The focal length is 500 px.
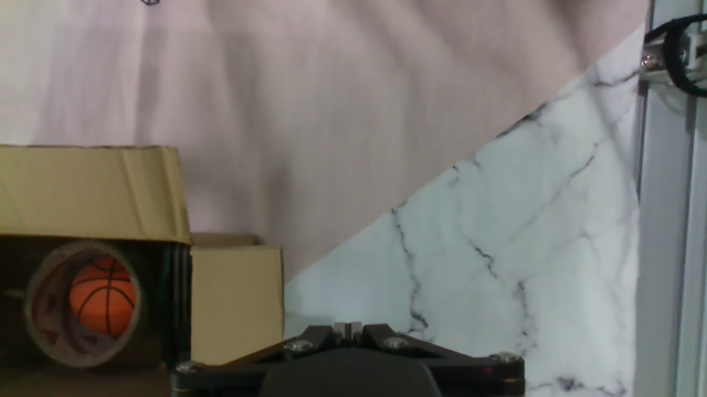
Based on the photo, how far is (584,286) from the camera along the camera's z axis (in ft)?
1.311

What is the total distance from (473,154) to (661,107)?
0.510 feet

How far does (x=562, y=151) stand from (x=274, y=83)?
0.243 m

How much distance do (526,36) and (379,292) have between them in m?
0.242

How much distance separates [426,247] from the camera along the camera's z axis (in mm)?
406

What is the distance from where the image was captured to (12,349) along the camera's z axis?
400mm

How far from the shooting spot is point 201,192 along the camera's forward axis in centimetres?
41.4

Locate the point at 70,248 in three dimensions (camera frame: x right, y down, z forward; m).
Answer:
(-0.203, 0.039, 0.355)

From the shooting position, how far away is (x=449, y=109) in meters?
0.412

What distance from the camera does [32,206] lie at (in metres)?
0.262

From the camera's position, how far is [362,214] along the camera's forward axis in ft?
1.343

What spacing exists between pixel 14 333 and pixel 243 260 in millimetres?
267

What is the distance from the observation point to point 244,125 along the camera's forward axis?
0.416 m

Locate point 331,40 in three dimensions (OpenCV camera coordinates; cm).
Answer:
(-2.1, -12.8, 41.7)

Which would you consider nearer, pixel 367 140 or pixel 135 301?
pixel 135 301

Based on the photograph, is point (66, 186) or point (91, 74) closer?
point (66, 186)

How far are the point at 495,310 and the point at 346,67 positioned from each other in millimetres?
233

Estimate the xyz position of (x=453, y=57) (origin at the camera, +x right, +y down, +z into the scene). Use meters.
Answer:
(0.080, -0.113, 0.413)

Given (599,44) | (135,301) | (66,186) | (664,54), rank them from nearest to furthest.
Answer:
(66,186) < (135,301) < (664,54) < (599,44)

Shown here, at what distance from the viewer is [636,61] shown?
0.405 metres

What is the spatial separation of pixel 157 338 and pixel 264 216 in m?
0.121

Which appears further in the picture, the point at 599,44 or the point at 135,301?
the point at 599,44

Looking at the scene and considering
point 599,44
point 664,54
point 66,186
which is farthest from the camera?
point 599,44
